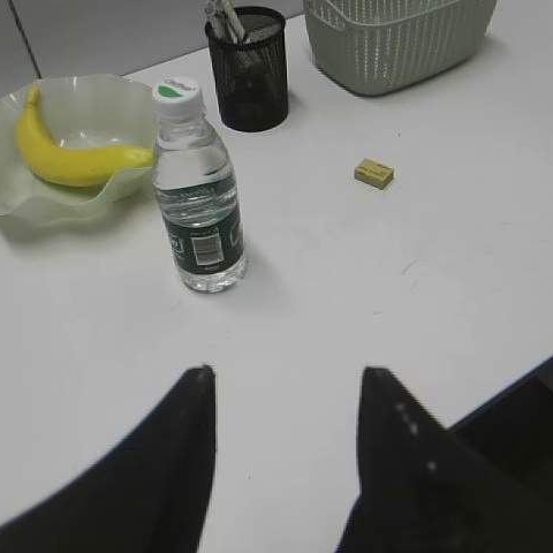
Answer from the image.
The straight-line distance between the gripper tips and the bottle is 266 millimeters.
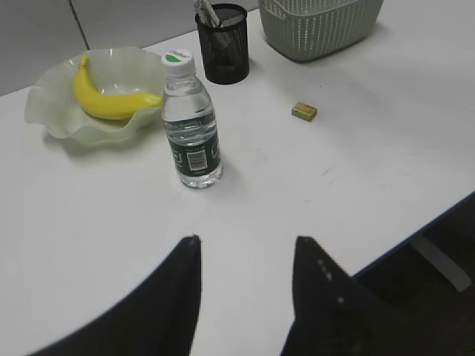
The straight-line distance between the gripper tips and the yellow eraser is 430 millimeters.
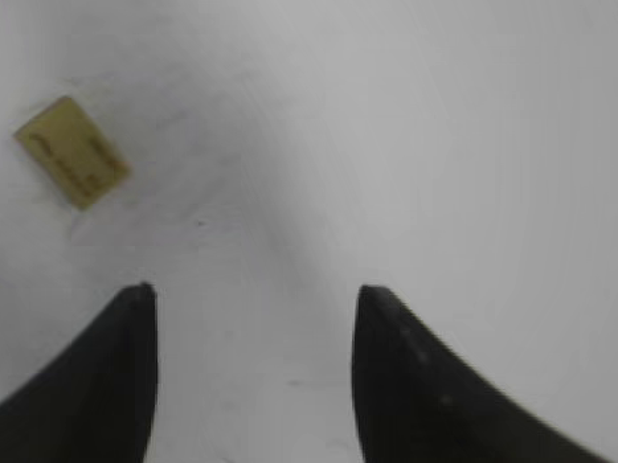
The straight-line distance between the gripper tips and the yellow eraser is 120 millimeters.
